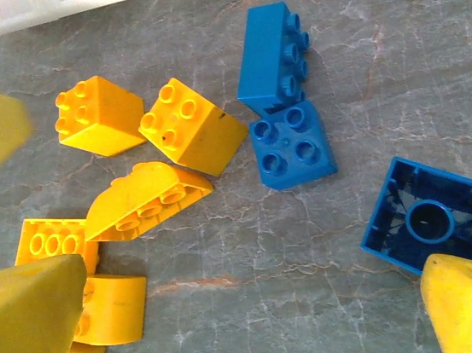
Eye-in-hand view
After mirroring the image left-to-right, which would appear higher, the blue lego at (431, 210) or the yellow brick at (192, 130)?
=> The yellow brick
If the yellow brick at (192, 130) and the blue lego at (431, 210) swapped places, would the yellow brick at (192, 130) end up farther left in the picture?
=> No
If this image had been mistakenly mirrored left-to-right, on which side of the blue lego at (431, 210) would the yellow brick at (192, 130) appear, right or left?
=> Right
